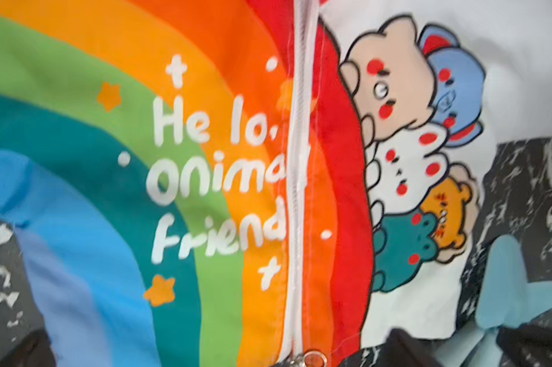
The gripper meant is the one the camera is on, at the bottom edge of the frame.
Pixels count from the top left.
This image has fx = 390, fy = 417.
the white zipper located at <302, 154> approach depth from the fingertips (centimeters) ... 16.9
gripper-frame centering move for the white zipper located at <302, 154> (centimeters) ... 5.6 to the right, 4.4 down
